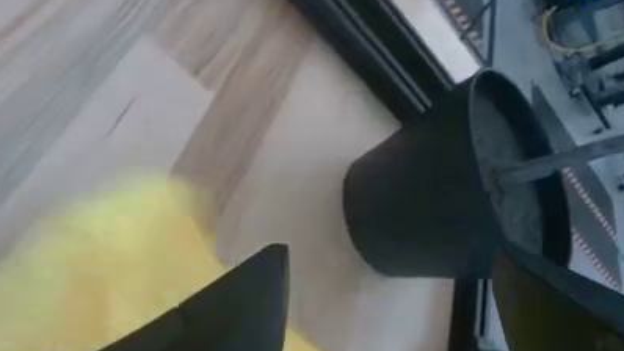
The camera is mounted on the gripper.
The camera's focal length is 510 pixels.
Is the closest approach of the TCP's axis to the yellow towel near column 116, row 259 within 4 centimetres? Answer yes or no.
No.
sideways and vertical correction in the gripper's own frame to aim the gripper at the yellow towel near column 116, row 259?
Go 3.9 inches left and 1.7 inches down.
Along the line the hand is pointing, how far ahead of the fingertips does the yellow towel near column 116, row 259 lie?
It's 3.0 inches.
